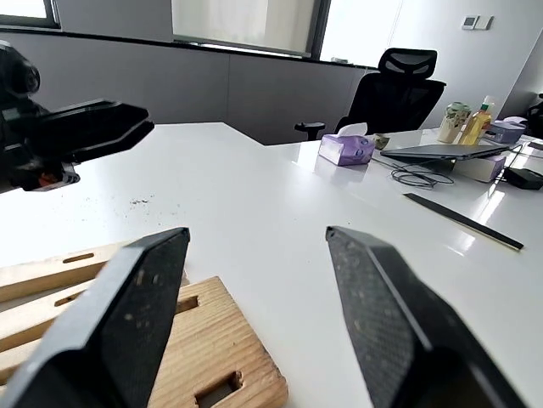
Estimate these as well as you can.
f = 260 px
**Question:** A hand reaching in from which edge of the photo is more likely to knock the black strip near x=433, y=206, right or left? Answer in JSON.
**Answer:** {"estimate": "right"}

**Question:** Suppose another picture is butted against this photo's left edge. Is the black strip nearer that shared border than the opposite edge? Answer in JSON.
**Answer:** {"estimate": "no"}

